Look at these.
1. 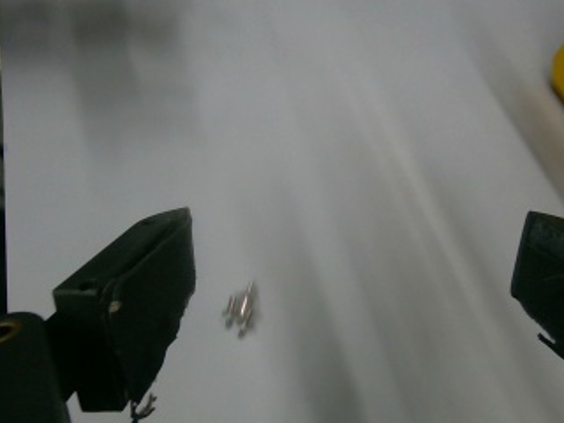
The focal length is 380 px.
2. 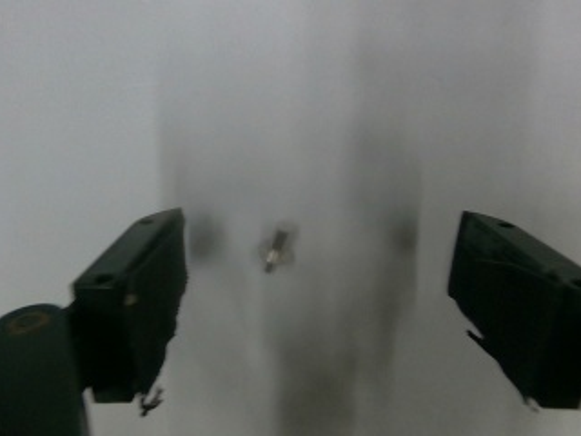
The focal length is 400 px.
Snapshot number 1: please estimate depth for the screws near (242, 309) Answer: 0.209 m
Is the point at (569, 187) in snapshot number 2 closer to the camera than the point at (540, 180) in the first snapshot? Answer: yep
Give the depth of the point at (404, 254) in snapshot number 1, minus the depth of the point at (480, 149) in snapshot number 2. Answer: 0.104 m
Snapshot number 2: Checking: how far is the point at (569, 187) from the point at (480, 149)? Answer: 0.030 m
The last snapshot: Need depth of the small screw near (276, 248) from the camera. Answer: 0.118 m
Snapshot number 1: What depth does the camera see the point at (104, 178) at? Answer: 0.246 m
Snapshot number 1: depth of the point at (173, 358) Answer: 0.200 m
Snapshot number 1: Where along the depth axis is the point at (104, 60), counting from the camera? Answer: 0.286 m
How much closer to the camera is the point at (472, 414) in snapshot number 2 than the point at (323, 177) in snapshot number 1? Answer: 0.111 m
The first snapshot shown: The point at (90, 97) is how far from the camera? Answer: 0.272 m
